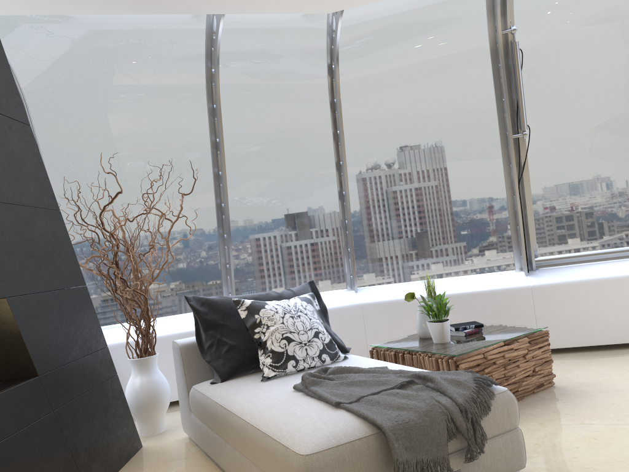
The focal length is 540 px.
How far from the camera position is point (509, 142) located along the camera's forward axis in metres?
4.82

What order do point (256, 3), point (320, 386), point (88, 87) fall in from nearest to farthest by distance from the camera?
point (320, 386), point (256, 3), point (88, 87)

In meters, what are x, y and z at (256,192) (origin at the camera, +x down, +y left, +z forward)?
(-0.42, 0.56, 5.24)

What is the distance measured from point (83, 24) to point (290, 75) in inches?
70.5

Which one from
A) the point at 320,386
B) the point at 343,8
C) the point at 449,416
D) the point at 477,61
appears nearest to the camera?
the point at 449,416

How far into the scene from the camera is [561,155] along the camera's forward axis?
4.98m

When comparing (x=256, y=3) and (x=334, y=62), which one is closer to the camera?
(x=256, y=3)

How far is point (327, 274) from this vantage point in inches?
224

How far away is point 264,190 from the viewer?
5.26 metres

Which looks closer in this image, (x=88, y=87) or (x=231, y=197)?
(x=88, y=87)

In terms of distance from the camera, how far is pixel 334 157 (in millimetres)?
5414

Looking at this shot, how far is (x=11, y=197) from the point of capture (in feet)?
8.54

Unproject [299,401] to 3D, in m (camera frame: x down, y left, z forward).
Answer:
(0.82, 0.07, 2.71)

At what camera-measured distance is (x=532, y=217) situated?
5159mm

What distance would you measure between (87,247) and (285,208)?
186 centimetres

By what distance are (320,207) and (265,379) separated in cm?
255

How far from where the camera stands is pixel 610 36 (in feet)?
15.2

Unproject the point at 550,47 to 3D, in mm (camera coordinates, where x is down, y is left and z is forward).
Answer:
(-1642, -2054, 4751)

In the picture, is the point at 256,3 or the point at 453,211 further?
the point at 453,211

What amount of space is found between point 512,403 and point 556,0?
356cm

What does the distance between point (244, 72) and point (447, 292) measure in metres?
2.74

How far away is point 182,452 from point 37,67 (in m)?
3.19

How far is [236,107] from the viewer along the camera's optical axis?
5002 mm
